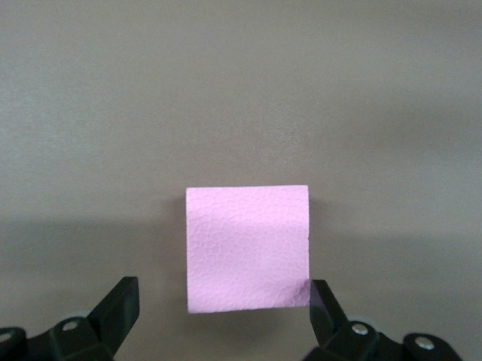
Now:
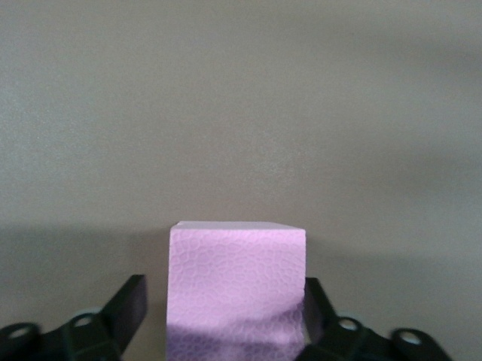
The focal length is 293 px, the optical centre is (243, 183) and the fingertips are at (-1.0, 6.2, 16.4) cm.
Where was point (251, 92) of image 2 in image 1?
[256, 64]
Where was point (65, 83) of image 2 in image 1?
[83, 66]
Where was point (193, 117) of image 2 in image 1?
[202, 91]
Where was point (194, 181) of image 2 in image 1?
[206, 151]
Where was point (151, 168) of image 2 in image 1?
[166, 141]
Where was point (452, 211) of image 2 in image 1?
[455, 172]
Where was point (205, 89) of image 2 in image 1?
[212, 63]
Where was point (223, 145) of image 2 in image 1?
[231, 116]
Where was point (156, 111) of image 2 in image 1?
[167, 87]
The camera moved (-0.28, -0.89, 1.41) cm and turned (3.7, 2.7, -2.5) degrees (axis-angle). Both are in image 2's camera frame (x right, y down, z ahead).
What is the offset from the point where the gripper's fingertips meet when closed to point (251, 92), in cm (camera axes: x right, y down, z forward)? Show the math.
Match in image 1: (256, 64)
Lens distortion: small
Without the rotation = (256, 64) rotated by (-3.7, -2.7, 2.5) degrees = (247, 86)
Disparity in y = 86 - 92 = -6 px, too small to triangulate
Depth ≈ 19.3 cm
Right of the camera = (x - centre x) × depth / focal length = (251 - 243) × 19.3 / 293 = 0.5 cm
Down from the camera = (y - centre y) × depth / focal length = (92 - 183) × 19.3 / 293 = -6.0 cm
From the fingertips = (right, down, depth) - fingertips = (0.5, -6.0, 19.3) - (-1.0, 6.2, 16.4) = (1.5, -12.2, 2.9) cm
Between the fingers? no
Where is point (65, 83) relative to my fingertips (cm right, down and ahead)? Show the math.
Match in image 1: (83, 66)
Lens distortion: small
Without the rotation = (83, 66) rotated by (-3.7, -2.7, 2.5) degrees = (74, 78)
Disparity in x = 74 - 65 = 9 px, too small to triangulate
Depth ≈ 17.3 cm
Right of the camera ≈ -10.7 cm
Down from the camera ≈ -6.0 cm
From the fingertips = (right, down, depth) - fingertips = (-10.7, -6.0, 17.3) - (-1.0, 6.2, 16.4) = (-9.7, -12.2, 0.9) cm
Between the fingers? no
